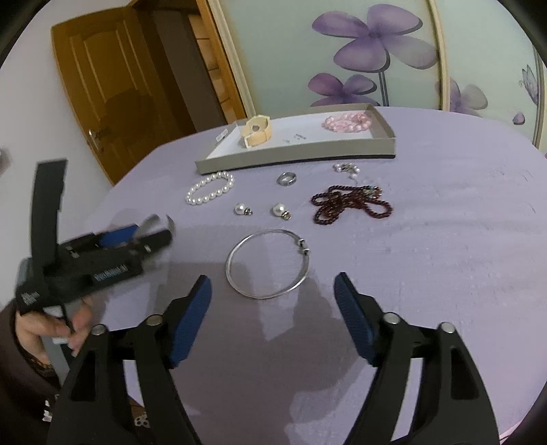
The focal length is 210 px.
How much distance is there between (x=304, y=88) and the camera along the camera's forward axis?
0.691 m

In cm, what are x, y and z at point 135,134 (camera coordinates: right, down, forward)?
(-100.0, -63.6, 119.9)

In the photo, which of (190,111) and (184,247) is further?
(190,111)

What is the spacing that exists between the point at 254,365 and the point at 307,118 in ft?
1.374

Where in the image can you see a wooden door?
[113, 86]

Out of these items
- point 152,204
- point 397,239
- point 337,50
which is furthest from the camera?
point 337,50

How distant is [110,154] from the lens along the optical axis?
103.5 centimetres

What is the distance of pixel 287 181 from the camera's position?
24.5cm

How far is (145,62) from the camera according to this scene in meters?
1.108

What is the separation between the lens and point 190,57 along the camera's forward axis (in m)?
1.699

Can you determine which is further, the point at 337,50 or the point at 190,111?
the point at 190,111

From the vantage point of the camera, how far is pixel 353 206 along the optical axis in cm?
18.8

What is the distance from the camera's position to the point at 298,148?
0.846 ft

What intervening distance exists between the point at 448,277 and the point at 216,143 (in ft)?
1.301

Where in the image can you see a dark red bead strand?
[349, 204]

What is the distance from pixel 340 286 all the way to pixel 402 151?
0.780ft

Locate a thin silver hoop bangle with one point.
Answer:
(267, 294)

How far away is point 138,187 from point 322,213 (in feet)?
1.335

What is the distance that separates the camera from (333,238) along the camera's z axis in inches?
6.73

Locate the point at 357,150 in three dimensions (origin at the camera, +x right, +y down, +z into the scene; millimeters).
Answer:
(106, -90, 239)
